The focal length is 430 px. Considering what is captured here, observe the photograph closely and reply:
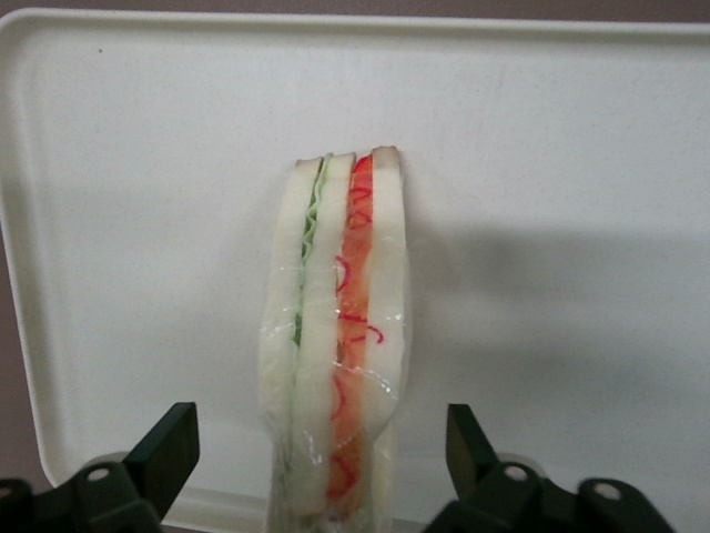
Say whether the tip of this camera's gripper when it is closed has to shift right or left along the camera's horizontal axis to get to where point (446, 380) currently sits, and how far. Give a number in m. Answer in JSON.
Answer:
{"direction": "right", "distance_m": 0.056}

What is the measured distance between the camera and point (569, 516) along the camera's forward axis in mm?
97

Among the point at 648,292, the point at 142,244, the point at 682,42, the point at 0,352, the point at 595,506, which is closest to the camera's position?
the point at 595,506

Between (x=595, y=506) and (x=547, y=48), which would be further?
(x=547, y=48)

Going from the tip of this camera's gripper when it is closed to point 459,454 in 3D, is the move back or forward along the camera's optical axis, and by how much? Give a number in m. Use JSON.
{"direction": "back", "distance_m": 0.035}

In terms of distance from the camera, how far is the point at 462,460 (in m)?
0.125

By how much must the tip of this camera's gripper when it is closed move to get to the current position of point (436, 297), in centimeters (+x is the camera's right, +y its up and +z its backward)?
(4.9, 4.1, -4.0)

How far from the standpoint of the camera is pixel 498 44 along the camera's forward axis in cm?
17.4

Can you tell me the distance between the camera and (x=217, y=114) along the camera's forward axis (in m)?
0.196

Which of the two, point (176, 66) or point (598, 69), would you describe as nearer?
point (598, 69)

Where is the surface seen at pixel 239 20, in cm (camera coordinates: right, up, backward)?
(-5.0, 10.6, -18.1)

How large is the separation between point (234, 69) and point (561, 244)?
16.5 centimetres

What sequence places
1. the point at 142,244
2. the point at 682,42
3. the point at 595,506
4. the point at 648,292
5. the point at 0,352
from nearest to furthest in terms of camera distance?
1. the point at 595,506
2. the point at 682,42
3. the point at 648,292
4. the point at 142,244
5. the point at 0,352

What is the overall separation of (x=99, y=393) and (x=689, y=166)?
1.032 feet

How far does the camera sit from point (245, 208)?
0.676 feet

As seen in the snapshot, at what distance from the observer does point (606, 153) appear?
17.9 centimetres

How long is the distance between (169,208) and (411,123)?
123 millimetres

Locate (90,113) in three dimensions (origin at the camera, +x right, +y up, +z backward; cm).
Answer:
(-12.8, 7.6, -20.4)

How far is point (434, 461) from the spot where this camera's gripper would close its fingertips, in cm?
9.5

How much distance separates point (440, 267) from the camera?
20.0cm

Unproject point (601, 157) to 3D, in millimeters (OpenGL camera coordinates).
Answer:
(102, 48, -179)

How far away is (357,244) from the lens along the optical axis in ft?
0.530

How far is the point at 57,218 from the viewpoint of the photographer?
0.220m

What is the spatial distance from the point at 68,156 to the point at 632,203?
0.864 feet

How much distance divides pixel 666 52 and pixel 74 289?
29.5 cm

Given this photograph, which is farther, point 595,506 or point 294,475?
point 294,475

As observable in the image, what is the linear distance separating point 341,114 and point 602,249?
0.130 metres
